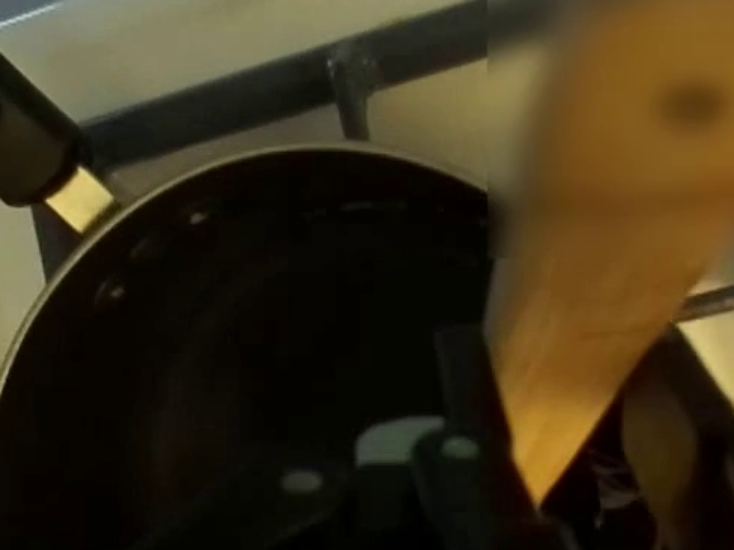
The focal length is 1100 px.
Estimate how far from the lens pixel (x=33, y=314) is. Say it as you would aloud.

Twenty-eight centimetres

Estimate how far from the lens pixel (x=24, y=187) is. Say it as you would aloud.

Twenty-nine centimetres

Estimate how far from the lens pixel (x=358, y=238) is. Say it as you would aloud.

Thirty-five centimetres

Estimate how far from the lens pixel (x=188, y=275) is. Say it as you would aloud.

Thirty-three centimetres

Estimate how far from the lens pixel (x=426, y=0) is. Say it as you would aloud.

Thirty-eight centimetres

Estimate how far from the lens pixel (x=328, y=35) is. Say it as you would aloud.

Thirty-nine centimetres

What's the camera depth reading for pixel (x=27, y=215)? Say it as you would aloud.

Forty-two centimetres

